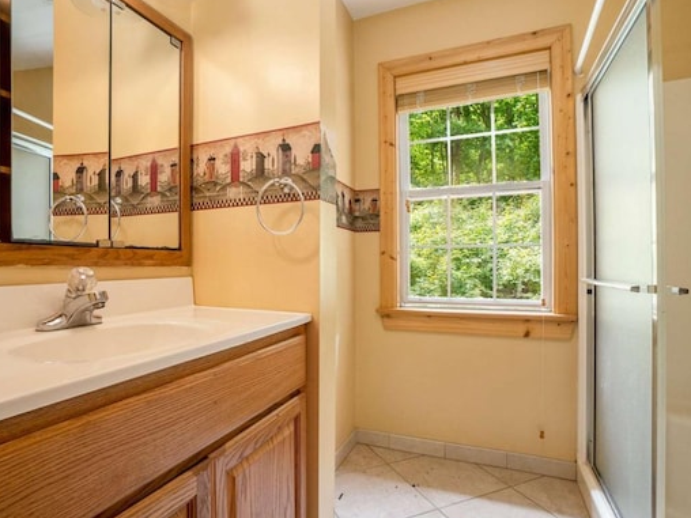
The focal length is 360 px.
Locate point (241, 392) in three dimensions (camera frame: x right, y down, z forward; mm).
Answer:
(-240, 305, 812)

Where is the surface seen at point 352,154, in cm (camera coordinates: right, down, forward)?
(4, -62, 218)

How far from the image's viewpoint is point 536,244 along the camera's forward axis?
1.98 m

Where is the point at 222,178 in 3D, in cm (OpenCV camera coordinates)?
(-45, -29, 130)

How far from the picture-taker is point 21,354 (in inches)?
28.2

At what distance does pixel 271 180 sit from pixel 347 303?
41.9 inches

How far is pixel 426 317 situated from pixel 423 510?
0.91 meters

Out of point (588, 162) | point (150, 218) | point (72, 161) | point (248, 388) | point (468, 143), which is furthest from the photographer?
point (468, 143)

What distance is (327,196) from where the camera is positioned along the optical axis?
1.22m

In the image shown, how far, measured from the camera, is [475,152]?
2.08 m

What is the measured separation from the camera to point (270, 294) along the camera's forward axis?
1211mm

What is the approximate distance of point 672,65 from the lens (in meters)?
1.48

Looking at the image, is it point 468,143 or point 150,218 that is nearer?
point 150,218

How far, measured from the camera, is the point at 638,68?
4.04 ft

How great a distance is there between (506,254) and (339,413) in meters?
1.26

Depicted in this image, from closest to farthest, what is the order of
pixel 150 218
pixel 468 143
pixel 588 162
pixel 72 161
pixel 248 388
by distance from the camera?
pixel 248 388, pixel 72 161, pixel 150 218, pixel 588 162, pixel 468 143

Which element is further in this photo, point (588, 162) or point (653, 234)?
point (588, 162)

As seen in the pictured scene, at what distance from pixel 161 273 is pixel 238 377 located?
626 mm

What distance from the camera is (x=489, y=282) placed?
2.05 metres

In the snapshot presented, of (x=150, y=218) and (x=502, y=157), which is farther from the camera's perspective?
(x=502, y=157)

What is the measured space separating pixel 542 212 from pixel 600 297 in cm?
54

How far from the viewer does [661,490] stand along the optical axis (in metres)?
1.08

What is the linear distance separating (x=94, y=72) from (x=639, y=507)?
2.22m
